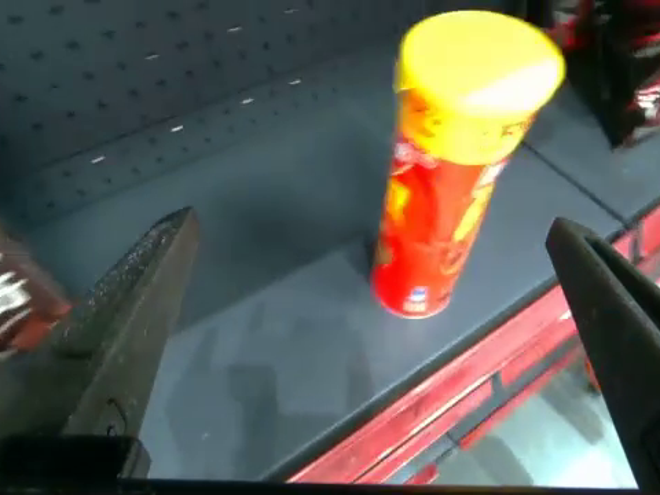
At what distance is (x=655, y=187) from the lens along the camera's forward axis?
42.8 centimetres

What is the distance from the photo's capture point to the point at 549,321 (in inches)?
15.26

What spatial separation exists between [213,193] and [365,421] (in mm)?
250

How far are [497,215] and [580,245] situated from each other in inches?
13.23

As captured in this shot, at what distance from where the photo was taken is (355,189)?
1.446 ft

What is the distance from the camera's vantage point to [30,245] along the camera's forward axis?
39.8 centimetres

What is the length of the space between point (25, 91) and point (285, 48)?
219 millimetres

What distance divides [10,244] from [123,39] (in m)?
0.17

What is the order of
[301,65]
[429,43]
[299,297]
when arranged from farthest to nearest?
[301,65], [299,297], [429,43]

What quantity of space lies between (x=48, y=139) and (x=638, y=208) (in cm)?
52.3

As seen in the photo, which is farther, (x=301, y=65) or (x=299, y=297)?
(x=301, y=65)

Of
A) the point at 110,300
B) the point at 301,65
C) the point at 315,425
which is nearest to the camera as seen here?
the point at 110,300

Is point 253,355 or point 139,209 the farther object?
point 139,209

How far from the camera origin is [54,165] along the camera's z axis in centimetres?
38.3

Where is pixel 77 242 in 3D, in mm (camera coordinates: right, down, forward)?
(-221, -4, 399)

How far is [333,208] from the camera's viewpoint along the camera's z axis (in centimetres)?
42.6

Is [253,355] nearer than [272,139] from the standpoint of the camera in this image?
Yes

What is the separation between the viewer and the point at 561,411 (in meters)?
1.23

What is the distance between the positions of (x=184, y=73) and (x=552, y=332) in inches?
15.64

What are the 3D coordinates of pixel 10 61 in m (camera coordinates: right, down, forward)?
(-0.221, -0.129, 0.315)

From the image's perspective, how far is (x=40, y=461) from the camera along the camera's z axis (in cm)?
6.1

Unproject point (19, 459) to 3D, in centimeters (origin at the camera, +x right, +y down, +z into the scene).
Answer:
(-4.2, 2.9, 6.1)

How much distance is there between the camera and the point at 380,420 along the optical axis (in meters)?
0.32
